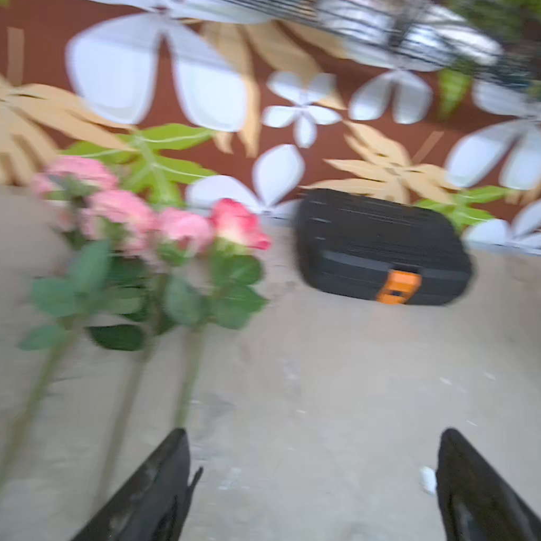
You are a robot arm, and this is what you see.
**Question:** The black case at (361, 237): nearer than 0.2 m to the end effector's fingertips? (Y/N)
**Answer:** N.

**Question:** How far is the stem at (20, 426) in front of your fingers, counting only the gripper's forward direction?
**Answer:** Approx. 0.125 m.

**Question:** Quick one: lateral offset from the jaws to the stem at (20, 426)?
**Answer:** Left by 0.229 m.

